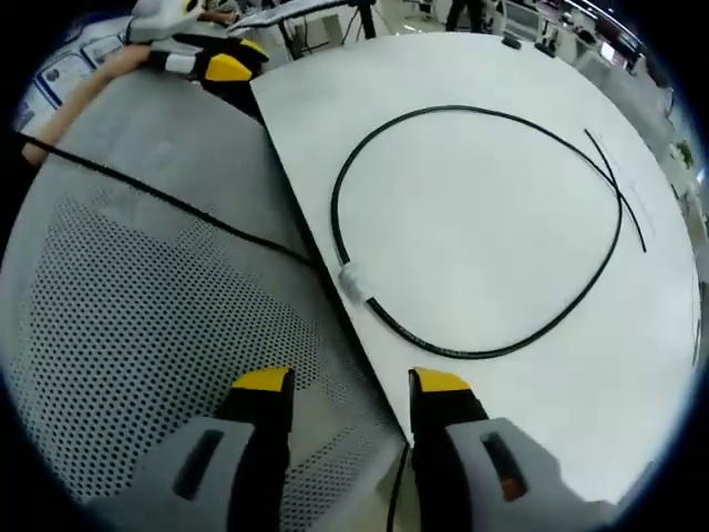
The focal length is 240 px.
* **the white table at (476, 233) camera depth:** 194 millimeters
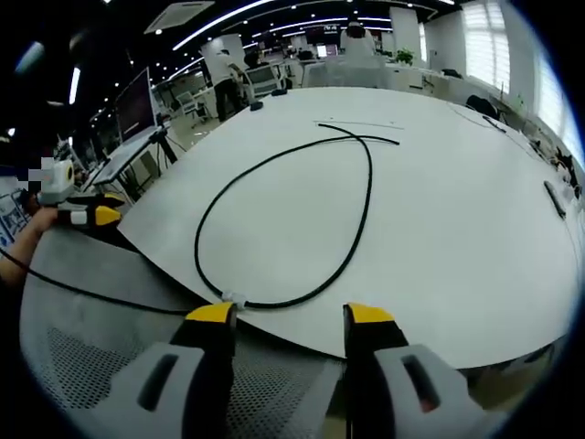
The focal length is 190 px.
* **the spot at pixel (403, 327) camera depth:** 168 millimeters
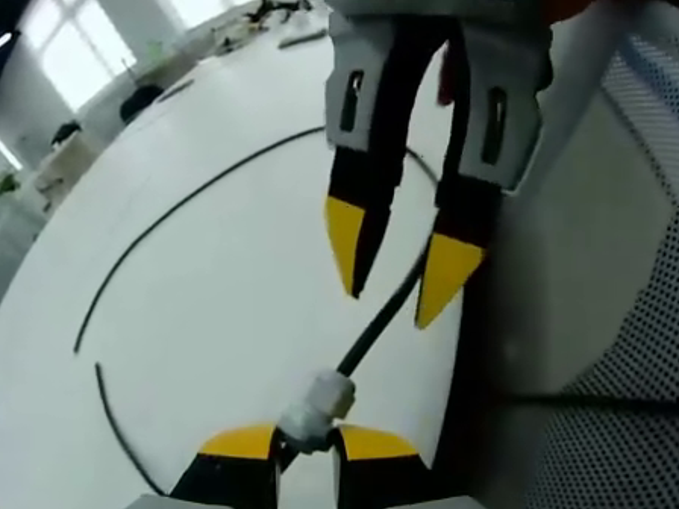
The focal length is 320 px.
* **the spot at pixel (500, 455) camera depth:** 152 millimeters
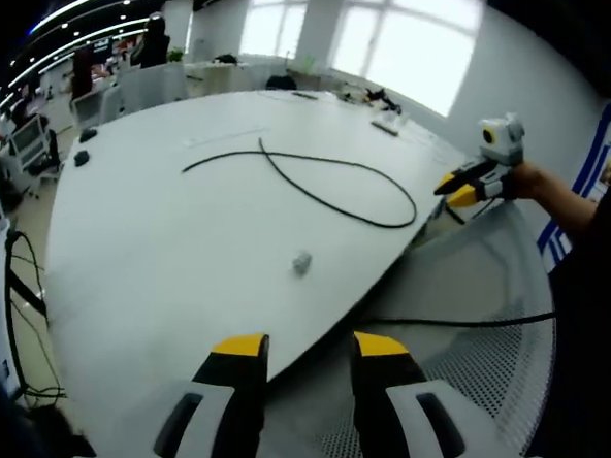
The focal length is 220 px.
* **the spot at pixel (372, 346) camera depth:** 86 millimeters
